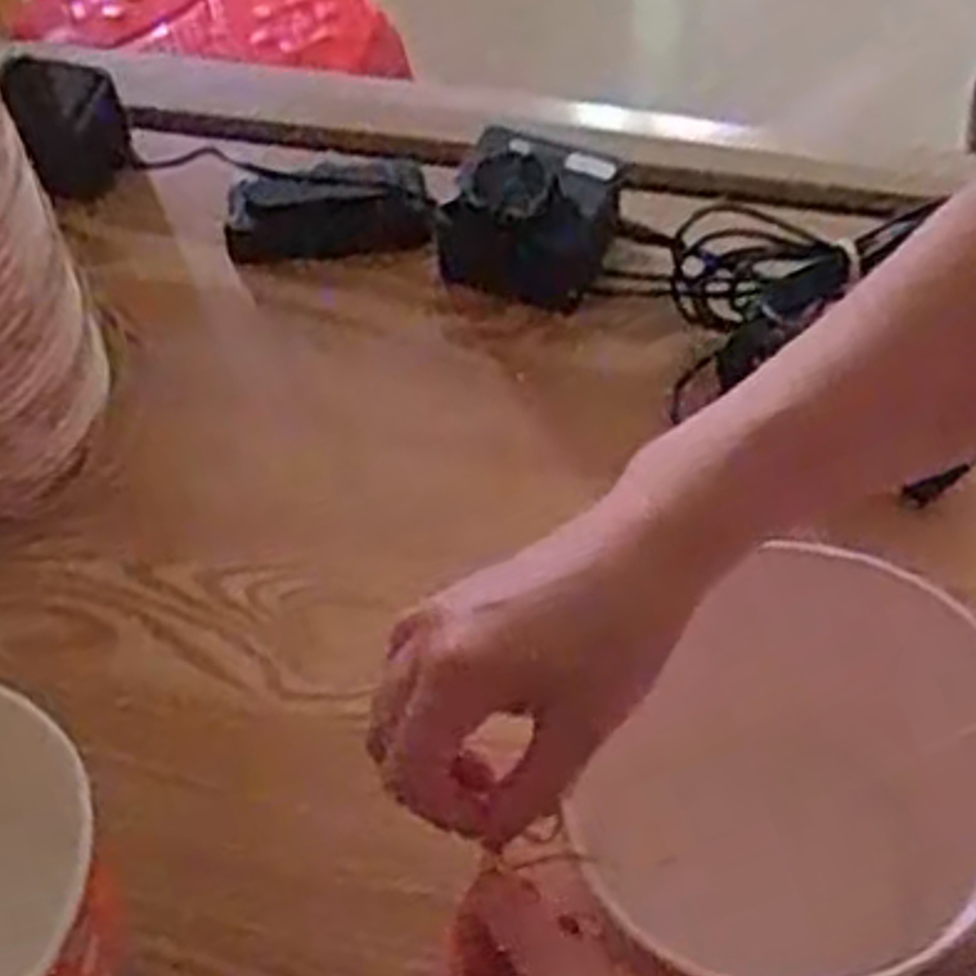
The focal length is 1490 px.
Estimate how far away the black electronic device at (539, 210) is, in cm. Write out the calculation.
Opposite edges: (438, 205), (608, 259)
Real span: about 9.1 cm
Span in the image = sqrt((608 - 438)^2 + (259 - 205)^2) = 178 px
Distance = focal length * real span / span in the image = 1490 * 9.1 / 178 = 76.2 cm
